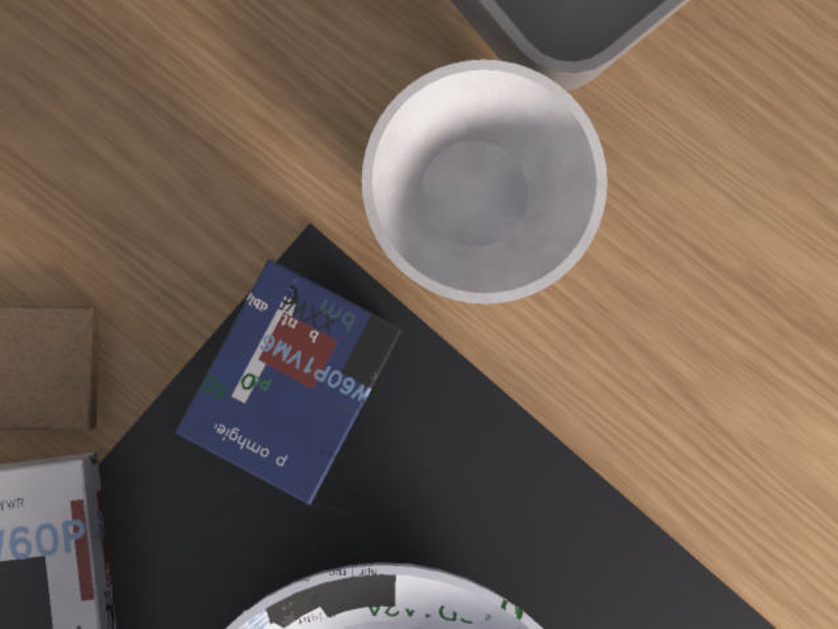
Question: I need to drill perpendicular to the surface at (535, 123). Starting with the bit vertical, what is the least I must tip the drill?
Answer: 60 deg

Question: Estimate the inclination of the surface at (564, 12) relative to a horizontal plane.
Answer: 0 deg

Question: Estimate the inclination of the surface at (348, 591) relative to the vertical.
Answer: 37 deg

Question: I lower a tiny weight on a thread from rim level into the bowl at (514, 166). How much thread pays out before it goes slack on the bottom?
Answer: 32 mm

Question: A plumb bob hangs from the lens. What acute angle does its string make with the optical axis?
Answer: 3 deg

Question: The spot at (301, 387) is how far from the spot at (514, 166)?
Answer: 145 mm

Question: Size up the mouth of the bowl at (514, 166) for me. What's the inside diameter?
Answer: 76 mm

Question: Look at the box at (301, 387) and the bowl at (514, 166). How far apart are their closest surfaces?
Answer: 16 mm

